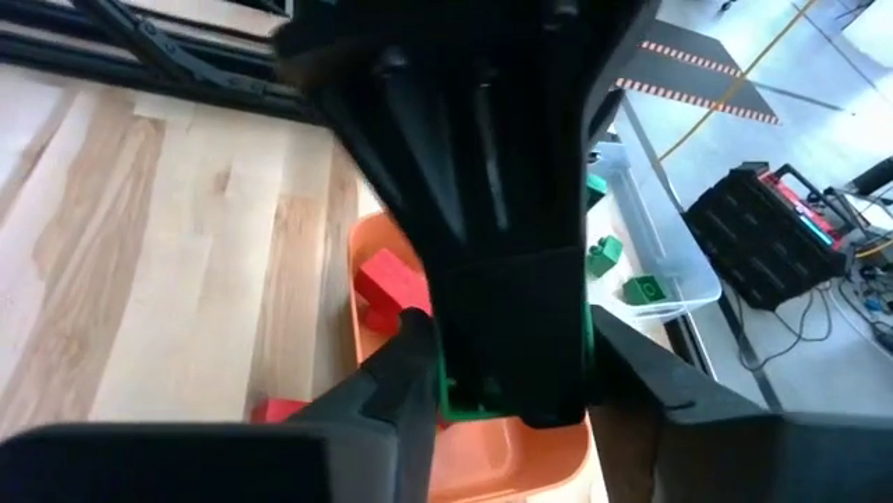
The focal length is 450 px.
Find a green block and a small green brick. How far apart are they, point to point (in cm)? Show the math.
Green block: at (643, 292), depth: about 47.4 cm
Small green brick: at (600, 187), depth: about 52.3 cm
Difference in the image plane: about 12.1 cm
Depth difference = 52.3 - 47.4 = 4.9 cm
Straight-line distance = sqrt(difference in the image plane^2 + depth difference^2) = sqrt(12.1^2 + 4.9^2) = 13.1 cm
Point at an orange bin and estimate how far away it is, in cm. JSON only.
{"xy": [504, 460], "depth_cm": 34.5}
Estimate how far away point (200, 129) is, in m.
0.424
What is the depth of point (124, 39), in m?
0.379
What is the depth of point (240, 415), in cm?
30.5
